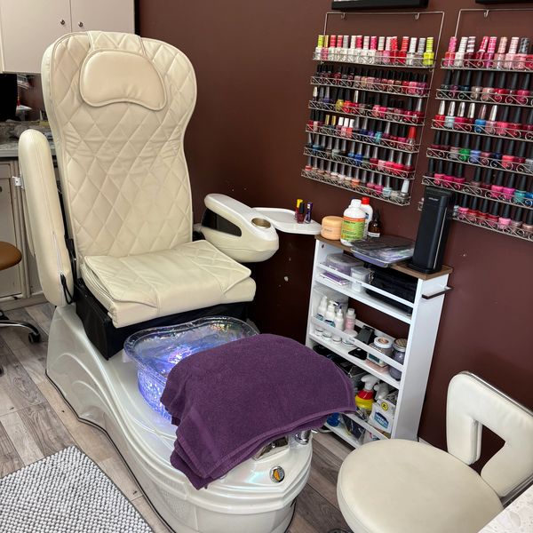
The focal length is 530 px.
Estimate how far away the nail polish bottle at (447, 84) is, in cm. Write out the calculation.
Edge pixels: (450, 70), (443, 94)
Real size ≈ 8.1 cm
Apparent size = √((450 - 443)² + (94 - 70)²) = 25 px
Distance = focal length · real size / apparent size = 530 · 8.1 / 25 = 171.7 cm
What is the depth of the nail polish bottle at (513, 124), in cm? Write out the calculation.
Edge pixels: (510, 106), (510, 137)
Real size ≈ 9.3 cm
Apparent size = 137 - 106 = 31 px
Distance = focal length · real size / apparent size = 530 · 9.3 / 31 = 159.0 cm
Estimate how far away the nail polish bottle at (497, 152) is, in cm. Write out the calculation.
Edge pixels: (501, 138), (496, 161)
Real size ≈ 7.2 cm
Apparent size = √((501 - 496)² + (161 - 138)²) = 24 px
Distance = focal length · real size / apparent size = 530 · 7.2 / 24 = 159.0 cm
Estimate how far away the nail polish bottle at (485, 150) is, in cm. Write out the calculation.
Edge pixels: (489, 136), (483, 165)
Real size ≈ 9.2 cm
Apparent size = √((489 - 483)² + (165 - 136)²) = 30 px
Distance = focal length · real size / apparent size = 530 · 9.2 / 30 = 162.5 cm
